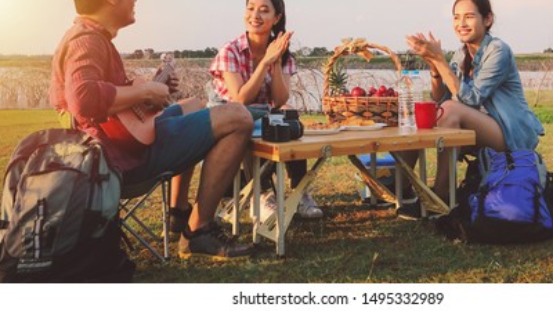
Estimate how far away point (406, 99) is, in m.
4.062
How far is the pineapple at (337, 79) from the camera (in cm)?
441.8
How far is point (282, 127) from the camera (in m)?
3.340
